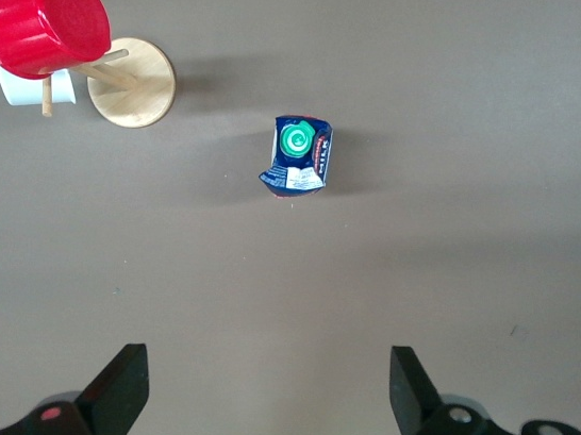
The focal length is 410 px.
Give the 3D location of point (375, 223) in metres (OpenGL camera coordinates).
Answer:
(0.126, -0.009, -0.612)

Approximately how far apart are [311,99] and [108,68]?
26.7 centimetres

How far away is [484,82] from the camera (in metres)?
0.576

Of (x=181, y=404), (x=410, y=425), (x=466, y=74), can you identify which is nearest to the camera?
(x=410, y=425)

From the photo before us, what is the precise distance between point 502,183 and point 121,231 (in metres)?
0.572

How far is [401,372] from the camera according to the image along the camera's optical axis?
0.430 feet

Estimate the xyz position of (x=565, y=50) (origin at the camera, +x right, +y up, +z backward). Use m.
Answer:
(0.385, 0.234, -0.566)

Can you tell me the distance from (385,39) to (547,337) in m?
0.512

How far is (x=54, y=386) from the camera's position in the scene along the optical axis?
0.669 meters

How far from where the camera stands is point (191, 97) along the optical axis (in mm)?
593

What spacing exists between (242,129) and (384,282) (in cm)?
31.2

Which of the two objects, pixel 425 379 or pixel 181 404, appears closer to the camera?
pixel 425 379

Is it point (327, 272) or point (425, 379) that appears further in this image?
point (327, 272)

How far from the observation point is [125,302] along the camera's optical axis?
0.644 m

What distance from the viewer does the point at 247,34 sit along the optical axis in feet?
1.897

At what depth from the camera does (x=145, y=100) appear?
58.5 centimetres

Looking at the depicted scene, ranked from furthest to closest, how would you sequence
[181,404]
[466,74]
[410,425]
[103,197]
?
[181,404], [103,197], [466,74], [410,425]

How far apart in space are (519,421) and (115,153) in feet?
2.474

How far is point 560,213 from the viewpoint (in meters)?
0.600

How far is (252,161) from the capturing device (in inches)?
23.79

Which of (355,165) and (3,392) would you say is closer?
(355,165)

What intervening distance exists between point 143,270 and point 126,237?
57 mm

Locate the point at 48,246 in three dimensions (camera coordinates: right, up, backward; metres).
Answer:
(-0.373, -0.044, -0.634)
